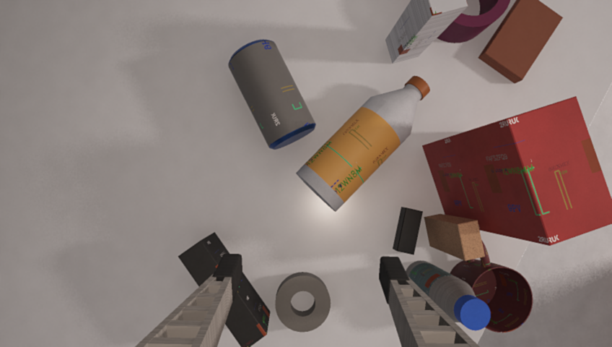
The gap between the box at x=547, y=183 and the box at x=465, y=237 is 0.6 cm.
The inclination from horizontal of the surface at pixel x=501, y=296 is 85°.
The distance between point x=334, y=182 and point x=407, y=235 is 13.3 cm.
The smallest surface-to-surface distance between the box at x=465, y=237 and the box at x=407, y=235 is 1.0 cm.
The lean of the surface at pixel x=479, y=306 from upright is 90°.
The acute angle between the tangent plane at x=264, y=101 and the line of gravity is 65°.
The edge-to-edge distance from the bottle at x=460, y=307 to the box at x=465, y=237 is 2.1 cm.
